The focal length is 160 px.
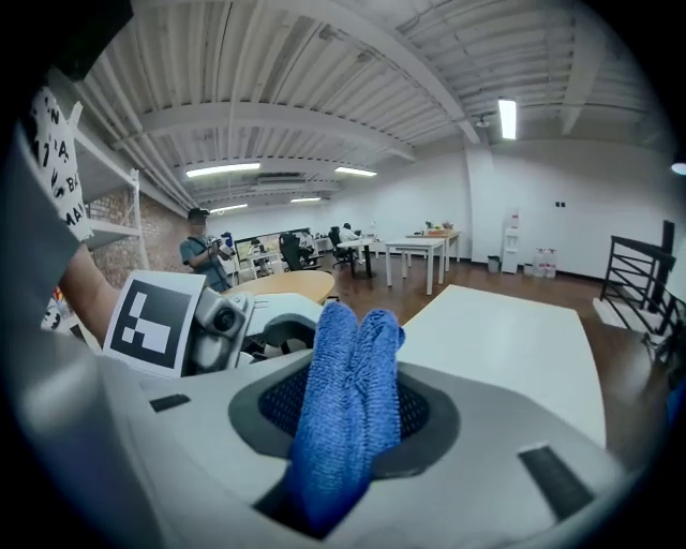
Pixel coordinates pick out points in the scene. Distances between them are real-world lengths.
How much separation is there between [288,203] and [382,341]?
6029 mm

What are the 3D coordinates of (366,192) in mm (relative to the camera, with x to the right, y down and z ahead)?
(649, -2437, 4610)

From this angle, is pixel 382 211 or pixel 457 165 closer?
pixel 457 165

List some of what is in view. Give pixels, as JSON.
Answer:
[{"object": "person", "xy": [199, 257]}]

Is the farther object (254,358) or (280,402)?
(254,358)

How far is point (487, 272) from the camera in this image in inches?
98.38

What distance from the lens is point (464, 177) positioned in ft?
8.693

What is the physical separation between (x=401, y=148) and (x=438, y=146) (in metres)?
0.886

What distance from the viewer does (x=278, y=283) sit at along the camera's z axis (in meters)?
1.218

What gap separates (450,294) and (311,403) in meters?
0.778

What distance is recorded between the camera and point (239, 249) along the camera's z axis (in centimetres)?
498.4

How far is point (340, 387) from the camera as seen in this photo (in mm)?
65

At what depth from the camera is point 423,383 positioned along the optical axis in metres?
0.062

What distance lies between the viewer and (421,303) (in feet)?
6.905

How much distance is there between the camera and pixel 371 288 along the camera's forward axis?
2.863 metres

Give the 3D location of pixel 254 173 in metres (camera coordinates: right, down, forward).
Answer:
(-2.320, -2.553, 3.458)

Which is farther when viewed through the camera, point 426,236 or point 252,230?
point 252,230

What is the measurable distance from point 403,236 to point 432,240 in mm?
1857
